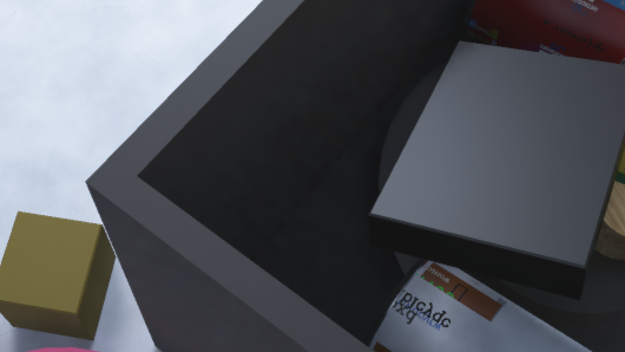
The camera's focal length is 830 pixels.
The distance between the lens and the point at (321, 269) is 20.5 inches.
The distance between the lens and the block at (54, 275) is 18.0 inches.
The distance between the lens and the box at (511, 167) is 13.5 inches.
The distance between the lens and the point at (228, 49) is 13.0 inches.
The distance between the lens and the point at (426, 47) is 22.9 inches.
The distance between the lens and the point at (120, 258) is 14.3 inches.
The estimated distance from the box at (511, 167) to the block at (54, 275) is 10.3 inches.
